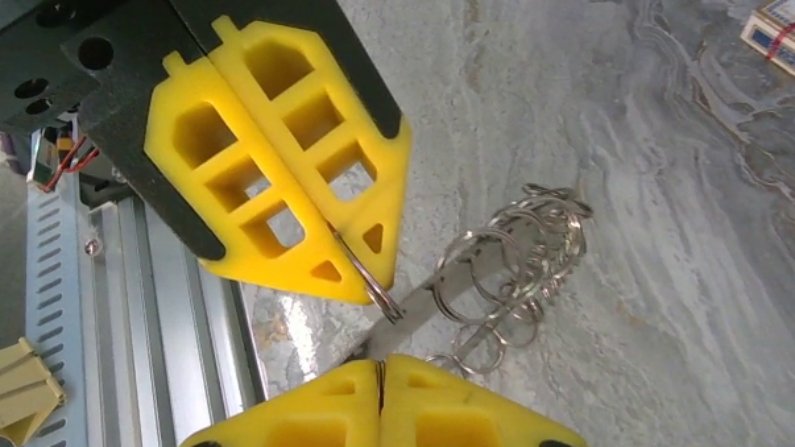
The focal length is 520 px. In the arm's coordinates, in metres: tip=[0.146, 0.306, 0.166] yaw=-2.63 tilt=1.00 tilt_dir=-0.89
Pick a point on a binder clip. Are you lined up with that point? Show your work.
Binder clip: pixel (4, 394)
Spot straight below the gripper: (471, 444)
Offset right in the picture ≈ -0.238 m
Offset up in the picture ≈ 0.030 m
Picture right, in the arm's axes = (cos(yaw), sin(yaw)) = (cos(-2.63), sin(-2.63)) = (-0.872, -0.490)
Picture up, in the arm's axes = (-sin(yaw), cos(yaw)) = (0.490, -0.872)
Move = offset right * picture right + offset up * picture up = -0.238 * (-0.872, -0.490) + 0.030 * (0.490, -0.872) = (0.222, 0.090) m
New position = tip + move = (0.146, 0.306) + (0.222, 0.090) = (0.368, 0.396) m
Length of the move = sqrt(0.222^2 + 0.090^2) = 0.240 m
Lined up (within 0.02 m)? 0.240 >= 0.02, so no
